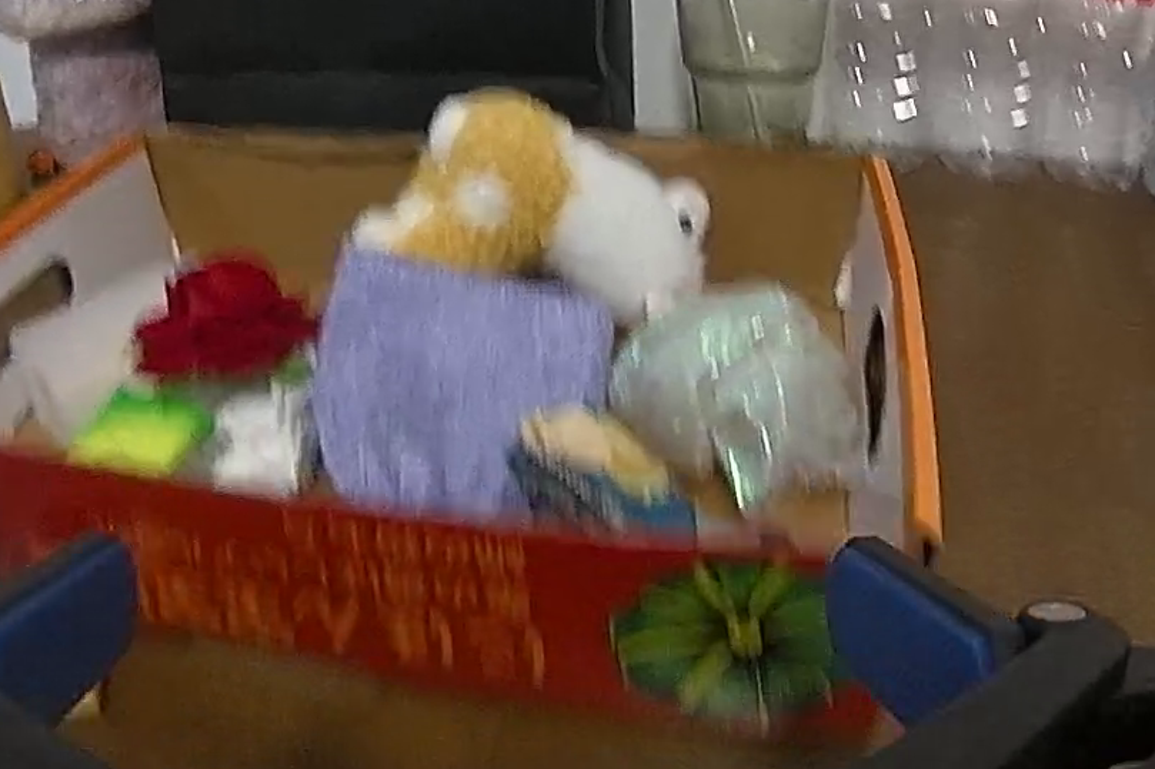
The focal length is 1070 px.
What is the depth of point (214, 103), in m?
0.591
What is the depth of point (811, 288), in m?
0.430
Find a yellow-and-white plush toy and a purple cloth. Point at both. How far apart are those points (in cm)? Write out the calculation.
Yellow-and-white plush toy: pixel (510, 194), depth ≈ 38.2 cm
Purple cloth: pixel (430, 361), depth ≈ 35.3 cm
Difference in the image plane ≈ 6.4 cm
Depth difference = 38.2 - 35.3 = 2.9 cm
Straight-line distance = sqrt(difference in the image plane^2 + depth difference^2) = sqrt(6.4^2 + 2.9^2) = 7.0 cm
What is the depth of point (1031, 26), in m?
0.502
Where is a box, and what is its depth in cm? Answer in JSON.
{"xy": [224, 574], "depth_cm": 26.4}
